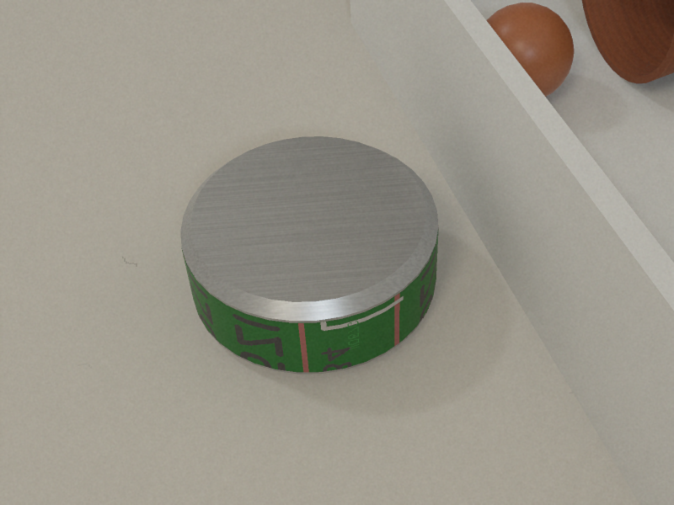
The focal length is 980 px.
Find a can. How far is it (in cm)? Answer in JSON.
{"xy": [311, 254], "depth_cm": 30.8}
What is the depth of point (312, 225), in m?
0.316
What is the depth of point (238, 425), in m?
0.307
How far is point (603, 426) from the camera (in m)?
0.293
